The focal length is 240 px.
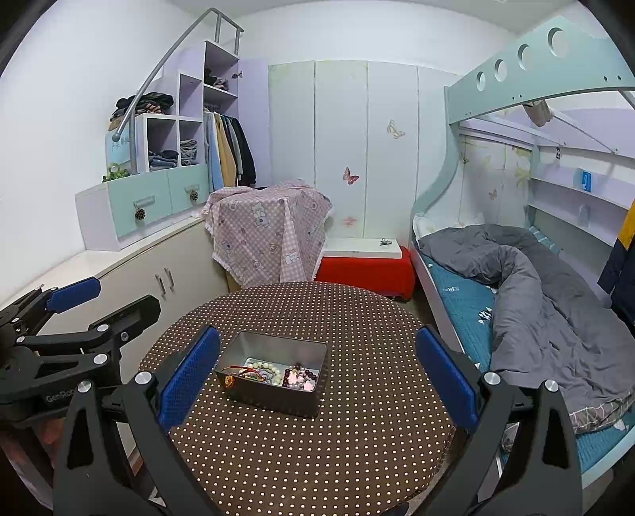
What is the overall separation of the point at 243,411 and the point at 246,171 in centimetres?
163.7

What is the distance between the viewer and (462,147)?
4.967ft

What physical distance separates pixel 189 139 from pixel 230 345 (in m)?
1.42

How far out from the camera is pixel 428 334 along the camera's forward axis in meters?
0.10

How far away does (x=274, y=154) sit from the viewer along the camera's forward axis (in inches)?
70.35

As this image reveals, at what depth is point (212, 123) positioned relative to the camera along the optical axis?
1.25 meters

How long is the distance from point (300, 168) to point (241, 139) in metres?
0.51

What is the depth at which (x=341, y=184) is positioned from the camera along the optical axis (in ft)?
5.95

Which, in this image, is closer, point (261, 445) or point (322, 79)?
point (261, 445)

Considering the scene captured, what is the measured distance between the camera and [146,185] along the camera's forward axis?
878 millimetres

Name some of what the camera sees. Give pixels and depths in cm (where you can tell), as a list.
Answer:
- red box [365,270]: 165.4 cm
- rumpled grey duvet [556,298]
- bunk bed [536,72]
- pink checked cloth [270,230]: 124.8 cm

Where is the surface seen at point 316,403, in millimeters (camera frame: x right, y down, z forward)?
(0, 187, 278)

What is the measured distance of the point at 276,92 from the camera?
1.58 meters

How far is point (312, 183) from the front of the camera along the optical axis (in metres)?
1.85

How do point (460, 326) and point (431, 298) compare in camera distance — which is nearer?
point (460, 326)

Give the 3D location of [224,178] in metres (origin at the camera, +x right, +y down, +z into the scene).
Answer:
(-0.579, -0.502, 1.404)

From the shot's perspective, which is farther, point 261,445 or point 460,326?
point 460,326

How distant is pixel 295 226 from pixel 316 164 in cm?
76.9
